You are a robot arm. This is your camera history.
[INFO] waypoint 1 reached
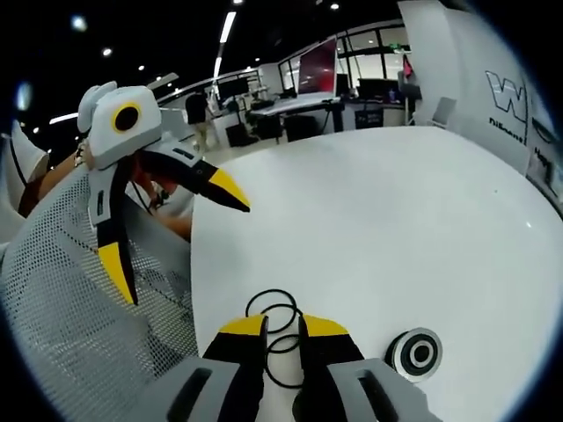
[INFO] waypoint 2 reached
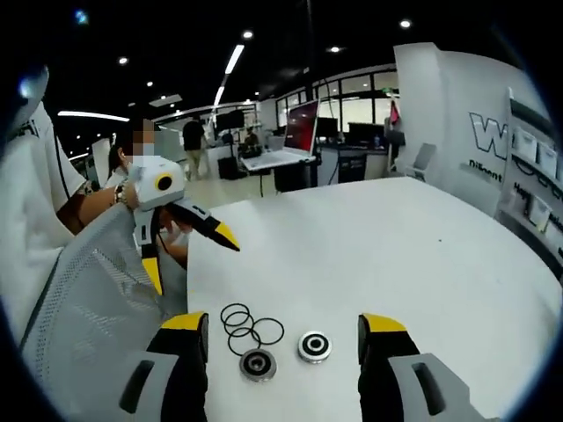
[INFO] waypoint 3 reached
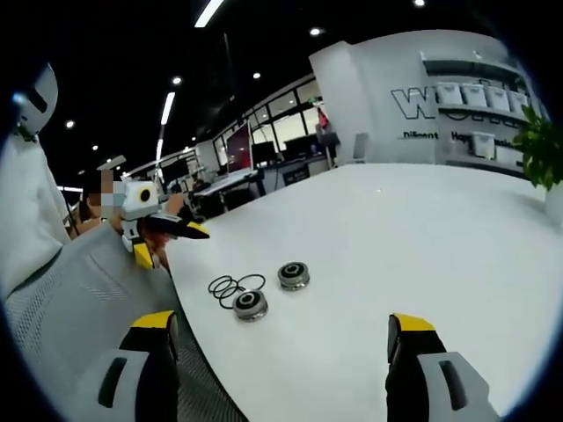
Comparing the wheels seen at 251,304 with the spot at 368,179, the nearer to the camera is the wheels seen at 251,304.
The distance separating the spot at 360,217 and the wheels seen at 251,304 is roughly 294 mm.
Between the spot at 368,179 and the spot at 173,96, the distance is 3636 mm.
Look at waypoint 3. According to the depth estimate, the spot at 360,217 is 381 mm from the camera.
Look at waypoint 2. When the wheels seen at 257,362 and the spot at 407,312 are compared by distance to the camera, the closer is the wheels seen at 257,362.
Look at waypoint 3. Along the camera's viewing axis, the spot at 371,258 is 246 mm out.
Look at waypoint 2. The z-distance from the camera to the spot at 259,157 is 834 mm.
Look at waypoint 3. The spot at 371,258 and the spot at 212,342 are 238 mm apart.
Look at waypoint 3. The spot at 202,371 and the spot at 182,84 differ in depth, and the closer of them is the spot at 202,371.
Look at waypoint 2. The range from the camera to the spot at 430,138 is 1449 mm.
